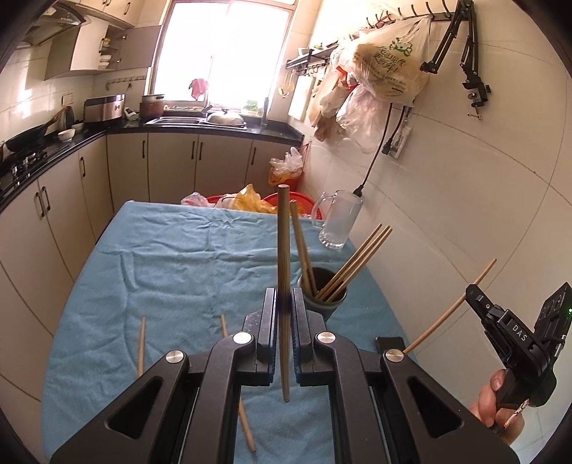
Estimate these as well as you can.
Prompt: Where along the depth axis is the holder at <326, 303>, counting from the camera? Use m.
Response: 0.320 metres

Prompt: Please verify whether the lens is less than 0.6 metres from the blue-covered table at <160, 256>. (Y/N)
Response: Y

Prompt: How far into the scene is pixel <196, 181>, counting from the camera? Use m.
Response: 1.447 metres

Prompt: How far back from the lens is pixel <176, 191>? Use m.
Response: 1.456 metres

